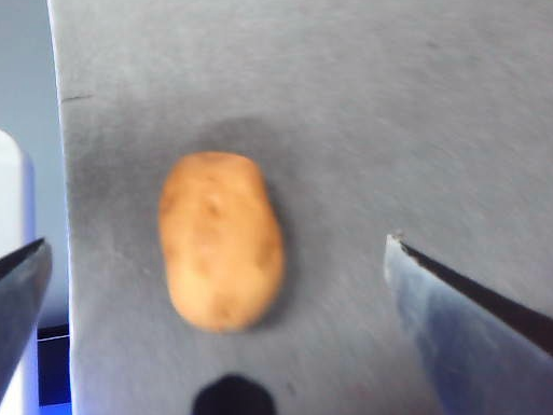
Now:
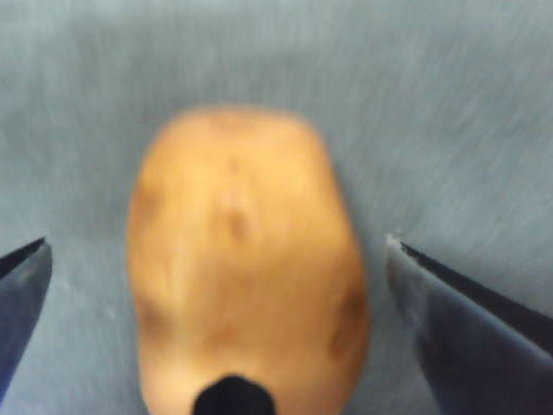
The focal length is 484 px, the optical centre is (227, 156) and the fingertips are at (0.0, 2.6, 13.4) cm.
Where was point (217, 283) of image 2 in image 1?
[205, 240]
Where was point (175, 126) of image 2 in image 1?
[181, 162]
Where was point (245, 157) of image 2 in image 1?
[217, 175]
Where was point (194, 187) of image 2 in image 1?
[192, 190]
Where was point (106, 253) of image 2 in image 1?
[142, 236]
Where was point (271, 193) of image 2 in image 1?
[230, 193]
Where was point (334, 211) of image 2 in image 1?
[263, 203]
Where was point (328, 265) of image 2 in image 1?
[259, 230]
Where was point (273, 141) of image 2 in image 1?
[231, 167]
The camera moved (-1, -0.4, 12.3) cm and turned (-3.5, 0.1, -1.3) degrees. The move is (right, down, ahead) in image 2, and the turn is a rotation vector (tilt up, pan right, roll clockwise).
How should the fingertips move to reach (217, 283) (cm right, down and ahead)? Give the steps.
Match in image 1: (205, 240)
Lens distortion: small
Corrected for the turn = (205, 240) rotated by (3.5, -0.1, 1.3) degrees = (203, 209)
Disparity in y = 209 - 283 = -74 px
Pixels from centre = 209 - 156 = 53 px
Depth = (focal length * move down - pixels from centre * move ahead) / disparity = (484 * (-0.4) - 53 * 12.3) / (-74) = (-193.6 - 651.9) / (-74) = -845.5 / (-74) = 11.4 cm
Right of the camera = (x - centre x) * depth / focal length = (217 - 227) * 11.4 / 484 = -0.2 cm
Down from the camera = (y - centre y) * depth / focal length = (283 - 156) * 11.4 / 484 = 3.0 cm
From the fingertips = (right, down, depth) - fingertips = (-0.2, 3.0, 11.4) - (0.0, 2.6, 13.4) = (-0.2, 0.4, -2.0) cm
Between the fingers? yes
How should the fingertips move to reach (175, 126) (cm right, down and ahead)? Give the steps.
Match in image 1: (181, 162)
Lens distortion: small
Corrected for the turn = (181, 162) rotated by (3.5, -0.1, 1.3) degrees = (180, 131)
Disparity in x = 180 - 175 = 5 px, too small to triangulate
Depth ~ 14.1 cm
Right of the camera = (x - centre x) * depth / focal length = (175 - 227) * 14.1 / 484 = -1.5 cm
Down from the camera = (y - centre y) * depth / focal length = (126 - 156) * 14.1 / 484 = -0.9 cm
From the fingertips = (right, down, depth) - fingertips = (-1.5, -0.9, 14.1) - (0.0, 2.6, 13.4) = (-1.5, -3.5, 0.7) cm
Between the fingers? no
